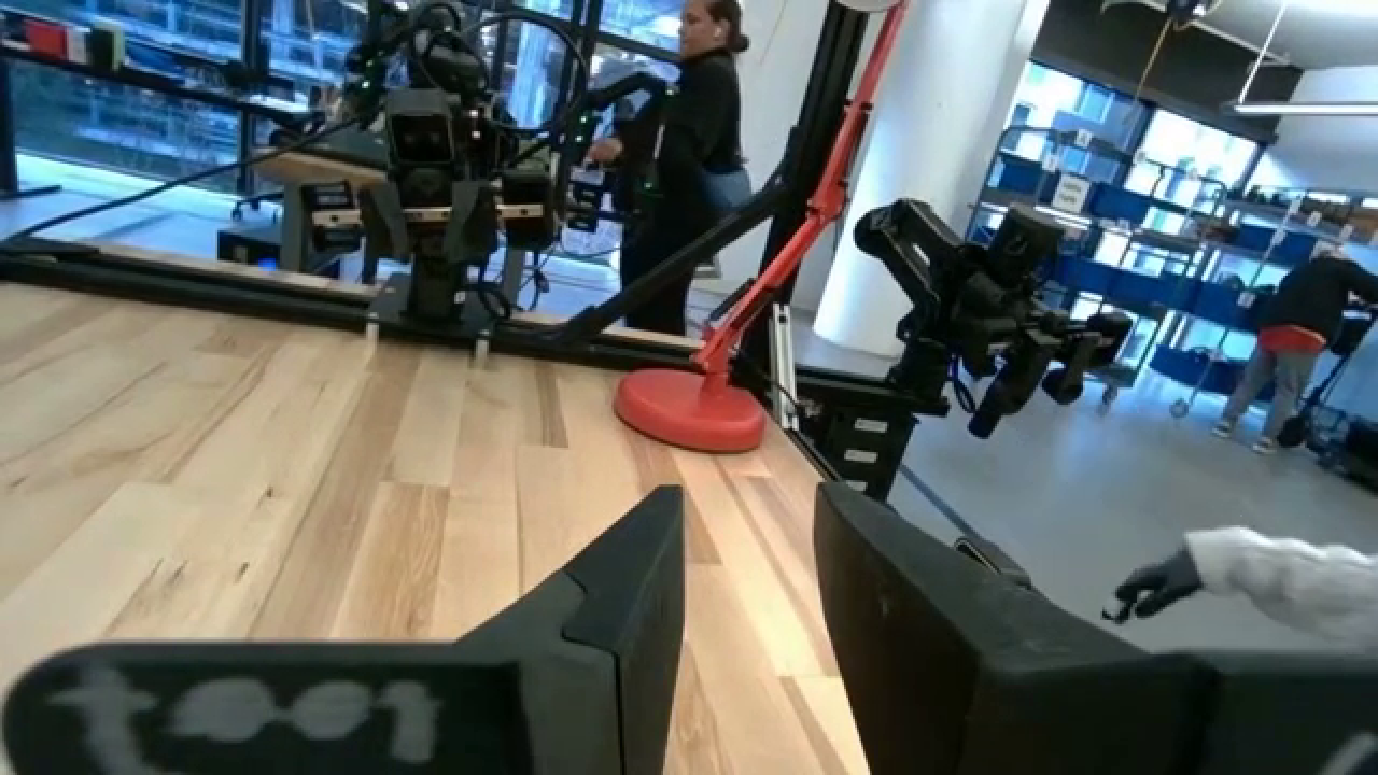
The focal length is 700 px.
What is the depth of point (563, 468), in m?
0.535
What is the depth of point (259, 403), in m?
0.516
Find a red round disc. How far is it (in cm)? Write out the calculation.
Pixel: (692, 412)
Edges: (618, 392), (762, 428)
Size in pixels = sqrt((762 - 618)^2 + (428 - 392)^2) = 148 px
Physical size ≈ 13.9 cm
Distance from the camera = focal length * physical size / size in pixels = 700 * 13.9 / 148 = 65.7 cm
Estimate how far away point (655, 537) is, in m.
0.085
